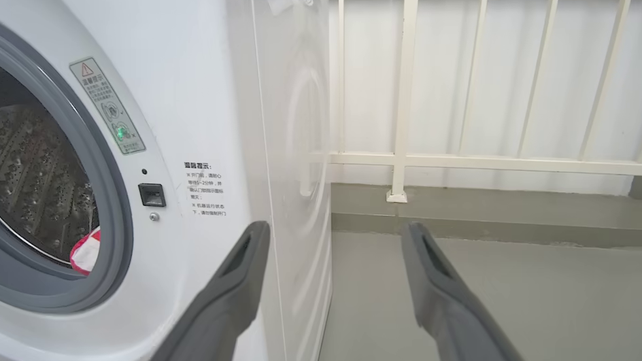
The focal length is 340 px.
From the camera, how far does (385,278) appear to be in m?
0.936

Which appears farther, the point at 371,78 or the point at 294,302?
the point at 371,78

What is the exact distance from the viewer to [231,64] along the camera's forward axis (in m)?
0.241

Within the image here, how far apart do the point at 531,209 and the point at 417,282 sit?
4.300ft

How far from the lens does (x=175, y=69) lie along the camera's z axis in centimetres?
24.4

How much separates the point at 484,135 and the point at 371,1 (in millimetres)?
640

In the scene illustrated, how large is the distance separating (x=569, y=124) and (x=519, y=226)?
0.454 metres

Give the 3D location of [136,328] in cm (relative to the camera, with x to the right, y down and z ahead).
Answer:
(-21.7, 17.2, 37.5)

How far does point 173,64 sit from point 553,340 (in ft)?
2.944

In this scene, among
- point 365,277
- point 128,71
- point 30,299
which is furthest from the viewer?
point 365,277

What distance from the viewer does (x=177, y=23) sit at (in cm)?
23.2

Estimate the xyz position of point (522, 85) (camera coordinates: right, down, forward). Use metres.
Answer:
(0.719, -0.341, 1.200)

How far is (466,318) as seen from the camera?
2.71 inches

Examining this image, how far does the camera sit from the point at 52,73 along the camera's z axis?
28.3 cm

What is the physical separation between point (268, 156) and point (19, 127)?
62.0cm

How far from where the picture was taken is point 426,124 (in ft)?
4.282

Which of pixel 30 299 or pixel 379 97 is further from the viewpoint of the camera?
pixel 379 97

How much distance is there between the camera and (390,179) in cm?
137.5

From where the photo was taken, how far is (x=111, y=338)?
15.37 inches

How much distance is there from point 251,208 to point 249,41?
132 millimetres

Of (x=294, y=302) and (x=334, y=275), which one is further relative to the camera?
(x=334, y=275)

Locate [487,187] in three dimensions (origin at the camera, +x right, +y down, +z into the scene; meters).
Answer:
(0.674, 0.030, 1.349)

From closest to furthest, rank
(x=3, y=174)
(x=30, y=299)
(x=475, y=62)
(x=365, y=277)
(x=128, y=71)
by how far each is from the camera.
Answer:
(x=128, y=71) < (x=30, y=299) < (x=3, y=174) < (x=365, y=277) < (x=475, y=62)
